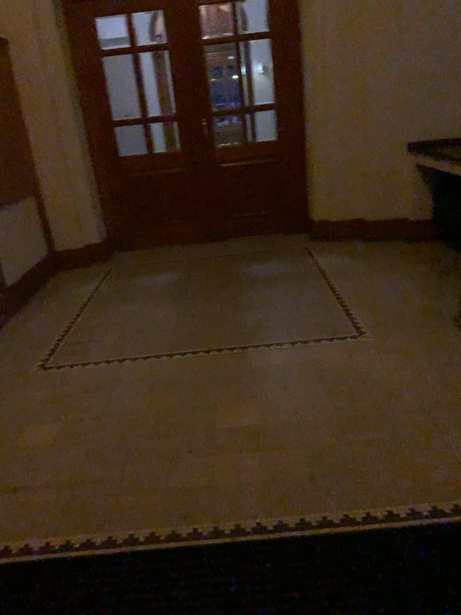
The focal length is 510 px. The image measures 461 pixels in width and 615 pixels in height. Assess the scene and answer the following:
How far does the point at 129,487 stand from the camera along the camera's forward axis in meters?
2.14

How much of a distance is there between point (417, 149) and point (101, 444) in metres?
4.00

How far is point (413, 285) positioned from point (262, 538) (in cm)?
272

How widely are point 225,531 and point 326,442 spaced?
2.18 feet

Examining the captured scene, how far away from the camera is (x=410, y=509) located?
1876 millimetres

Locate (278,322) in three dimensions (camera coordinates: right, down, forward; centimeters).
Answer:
(35, 15, 362)

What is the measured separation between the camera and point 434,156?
4684 mm

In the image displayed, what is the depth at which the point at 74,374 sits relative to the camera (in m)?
3.18

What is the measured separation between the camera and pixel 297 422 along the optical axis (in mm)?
2471

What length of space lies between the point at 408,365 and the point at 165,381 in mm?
1380

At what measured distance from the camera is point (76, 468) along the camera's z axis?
7.54 ft

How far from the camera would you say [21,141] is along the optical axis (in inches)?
182

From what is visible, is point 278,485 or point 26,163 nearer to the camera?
point 278,485

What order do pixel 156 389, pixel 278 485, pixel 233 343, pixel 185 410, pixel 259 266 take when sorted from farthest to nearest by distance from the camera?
1. pixel 259 266
2. pixel 233 343
3. pixel 156 389
4. pixel 185 410
5. pixel 278 485

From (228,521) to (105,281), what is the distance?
3446 millimetres

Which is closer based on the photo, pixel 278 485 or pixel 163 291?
pixel 278 485

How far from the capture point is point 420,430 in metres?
2.32

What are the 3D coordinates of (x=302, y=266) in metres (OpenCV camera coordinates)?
(0.68, -0.32, 4.77)

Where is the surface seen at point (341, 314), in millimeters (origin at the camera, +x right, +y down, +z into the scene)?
(791, 99, 3629)

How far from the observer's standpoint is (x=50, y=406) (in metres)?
2.85

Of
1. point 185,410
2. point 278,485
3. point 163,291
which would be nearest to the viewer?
point 278,485

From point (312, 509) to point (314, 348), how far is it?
4.49ft
